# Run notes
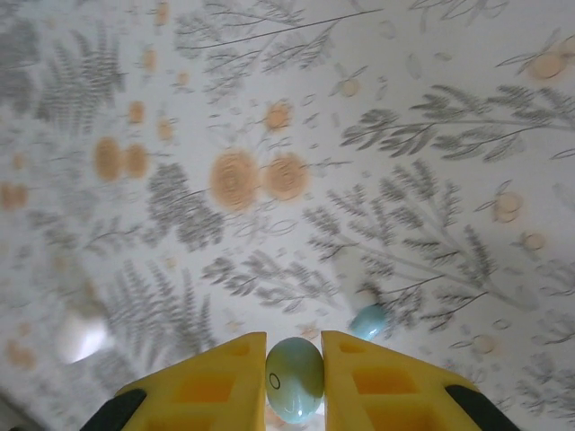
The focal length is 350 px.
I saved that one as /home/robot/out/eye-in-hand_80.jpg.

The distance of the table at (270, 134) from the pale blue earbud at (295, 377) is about 0.166 m.
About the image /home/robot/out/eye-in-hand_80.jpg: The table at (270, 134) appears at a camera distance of 0.223 m.
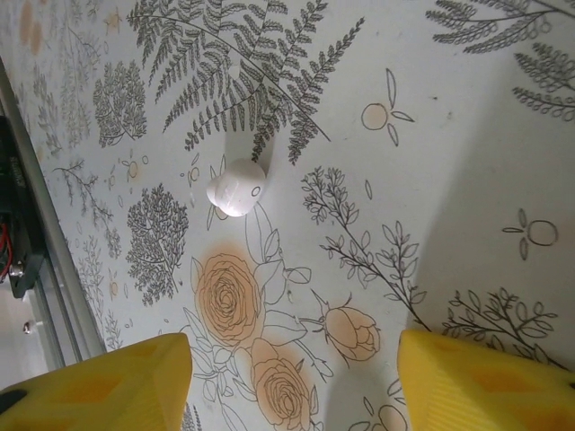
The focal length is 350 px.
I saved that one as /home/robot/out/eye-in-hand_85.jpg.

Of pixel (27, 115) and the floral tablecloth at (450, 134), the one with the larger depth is pixel (27, 115).
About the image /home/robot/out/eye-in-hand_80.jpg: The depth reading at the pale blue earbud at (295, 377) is 0.083 m.
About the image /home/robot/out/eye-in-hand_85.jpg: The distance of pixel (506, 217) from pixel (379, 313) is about 0.042 m.
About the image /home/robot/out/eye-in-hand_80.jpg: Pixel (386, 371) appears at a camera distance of 0.071 m.
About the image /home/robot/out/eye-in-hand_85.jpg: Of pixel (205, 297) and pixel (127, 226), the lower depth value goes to pixel (205, 297).
